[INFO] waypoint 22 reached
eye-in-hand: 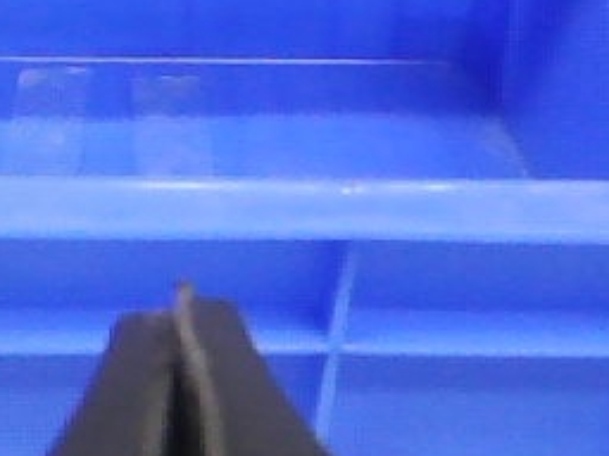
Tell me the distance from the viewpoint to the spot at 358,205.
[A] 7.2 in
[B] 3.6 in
A
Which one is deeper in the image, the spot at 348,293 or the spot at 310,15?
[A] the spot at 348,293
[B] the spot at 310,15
B
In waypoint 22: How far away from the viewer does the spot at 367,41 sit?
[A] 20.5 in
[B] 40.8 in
A
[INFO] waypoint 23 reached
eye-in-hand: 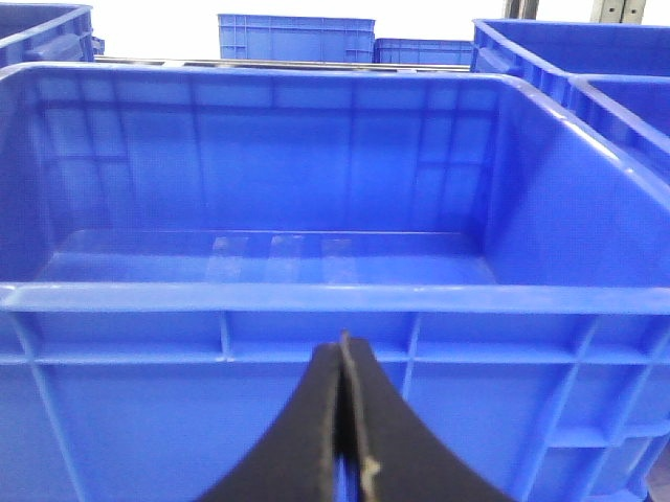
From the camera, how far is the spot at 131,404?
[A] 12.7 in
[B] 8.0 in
B
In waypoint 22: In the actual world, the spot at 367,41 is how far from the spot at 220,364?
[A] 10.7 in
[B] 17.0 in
B
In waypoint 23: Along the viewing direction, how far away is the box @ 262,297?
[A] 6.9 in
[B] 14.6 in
A
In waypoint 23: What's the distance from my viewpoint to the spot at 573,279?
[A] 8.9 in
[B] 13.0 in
B
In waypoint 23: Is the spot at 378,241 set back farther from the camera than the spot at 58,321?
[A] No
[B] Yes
B
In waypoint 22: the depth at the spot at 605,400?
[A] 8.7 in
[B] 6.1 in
A
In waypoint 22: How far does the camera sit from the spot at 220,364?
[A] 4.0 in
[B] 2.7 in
A
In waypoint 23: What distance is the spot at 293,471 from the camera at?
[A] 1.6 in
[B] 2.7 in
B
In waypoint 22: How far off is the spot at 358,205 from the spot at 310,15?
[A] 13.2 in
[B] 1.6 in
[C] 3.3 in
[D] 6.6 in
A
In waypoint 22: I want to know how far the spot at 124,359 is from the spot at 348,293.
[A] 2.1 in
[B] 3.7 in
B
